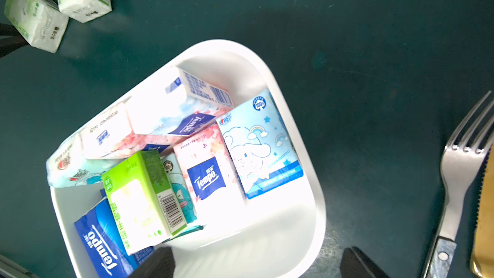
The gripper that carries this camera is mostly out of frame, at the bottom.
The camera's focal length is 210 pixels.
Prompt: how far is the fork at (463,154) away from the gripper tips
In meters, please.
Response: ~0.177m

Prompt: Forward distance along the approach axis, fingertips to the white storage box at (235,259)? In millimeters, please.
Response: ~66mm

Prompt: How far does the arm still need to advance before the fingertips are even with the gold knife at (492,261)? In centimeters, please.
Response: ~4.2cm

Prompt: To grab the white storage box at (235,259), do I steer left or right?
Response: Left

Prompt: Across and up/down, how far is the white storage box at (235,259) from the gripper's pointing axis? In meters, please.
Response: Left by 0.018m, down by 0.086m

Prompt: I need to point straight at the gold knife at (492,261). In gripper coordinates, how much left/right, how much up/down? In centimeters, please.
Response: Right by 17.8cm, down by 5.4cm

